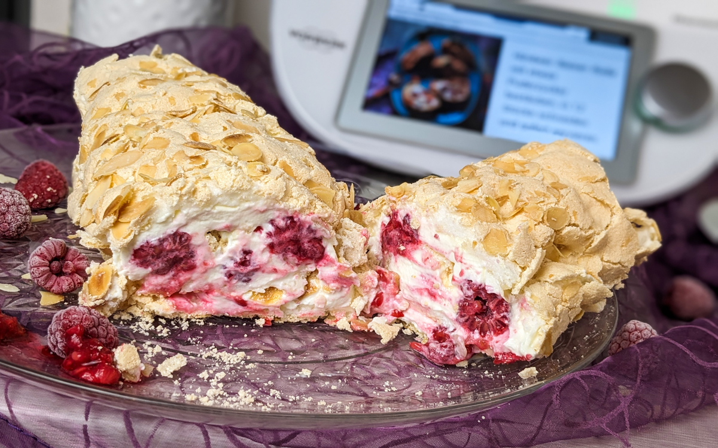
For my lab report, what is the width of the frozen raspberry located at 84,320? 20 mm.
Set the gripper width for the meringue roll located at 206,200: how wide is it? 85 mm.
